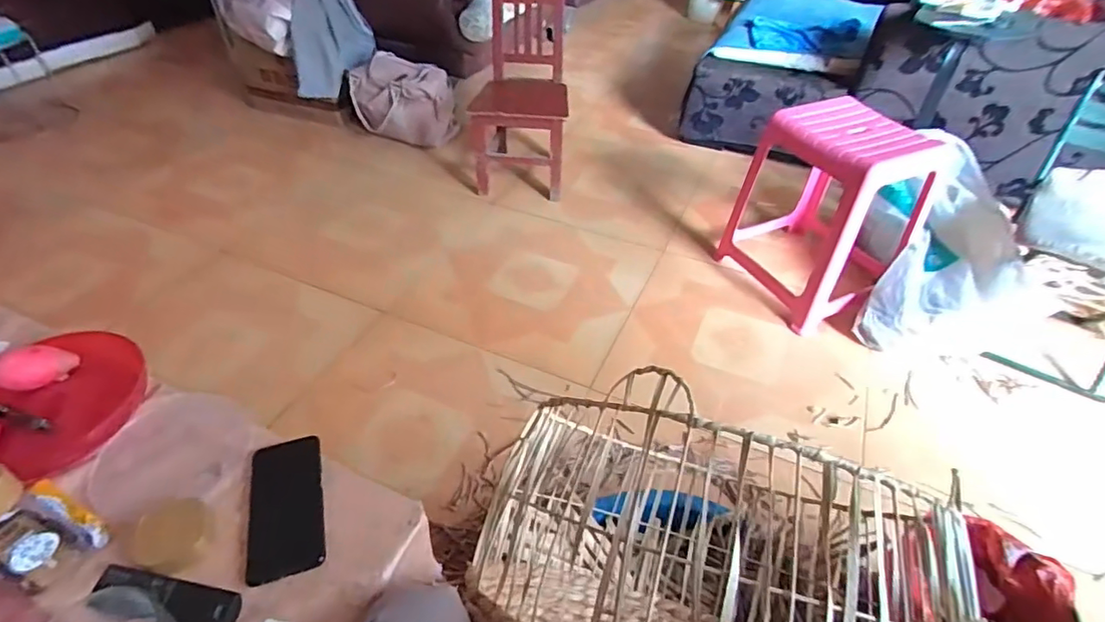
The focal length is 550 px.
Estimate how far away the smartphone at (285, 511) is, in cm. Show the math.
Opposite edges: (285, 441), (285, 578)
Physical span across the view ≈ 15.1 cm
Span in the image = 578 - 441 = 137 px
Depth = focal length * physical span / span in the image = 550 * 15.1 / 137 = 60.6 cm
